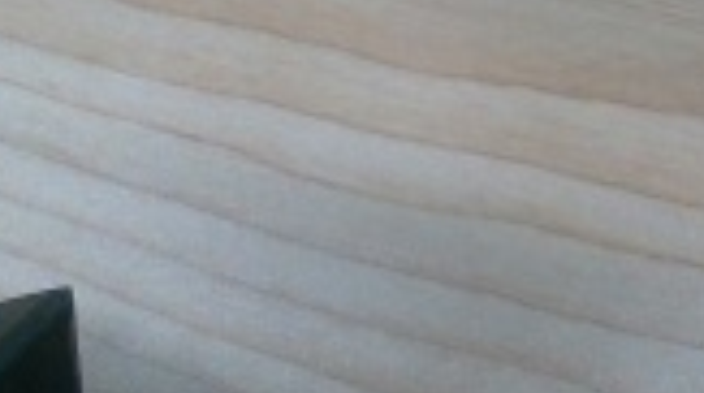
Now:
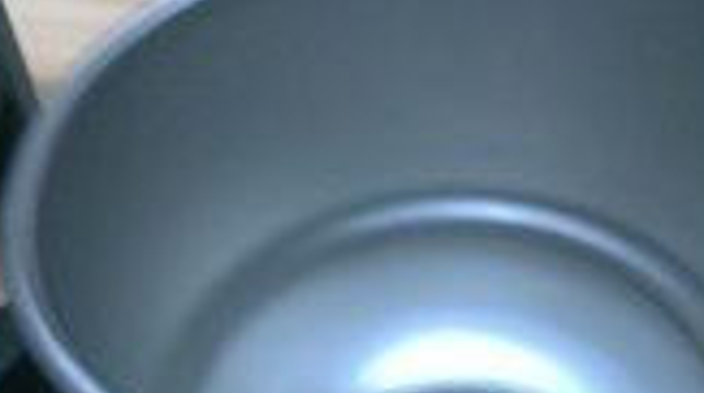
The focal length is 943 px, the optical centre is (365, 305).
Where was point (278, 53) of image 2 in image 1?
out of view
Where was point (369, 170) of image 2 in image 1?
out of view
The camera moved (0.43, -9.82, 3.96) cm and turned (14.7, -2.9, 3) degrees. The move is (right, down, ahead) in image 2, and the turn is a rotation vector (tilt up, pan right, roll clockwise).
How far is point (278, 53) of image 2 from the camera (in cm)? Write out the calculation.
Same point in image 1: out of view, so can't triangulate
Estimated depth ≈ 9.8 cm
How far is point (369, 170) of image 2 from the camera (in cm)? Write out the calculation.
Same point in image 1: out of view, so can't triangulate
Estimated depth ≈ 10.9 cm
